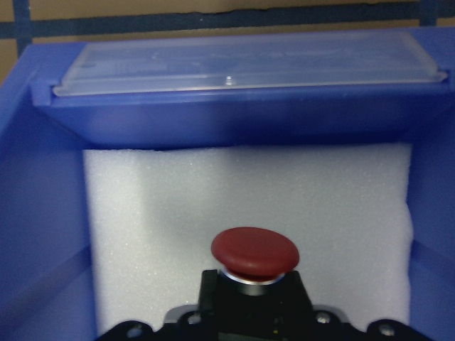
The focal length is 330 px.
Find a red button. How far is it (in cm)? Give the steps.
Pixel: (254, 253)
Endpoints: (213, 254), (298, 254)
Apparent span = 298 − 213 = 85 px
Actual span ≈ 3.7 cm
Depth = focal length × actual span / apparent span = 330 × 3.7 / 85 = 14.4 cm
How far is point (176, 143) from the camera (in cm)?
18.2
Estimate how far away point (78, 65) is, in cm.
15.0
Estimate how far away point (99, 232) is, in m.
0.188
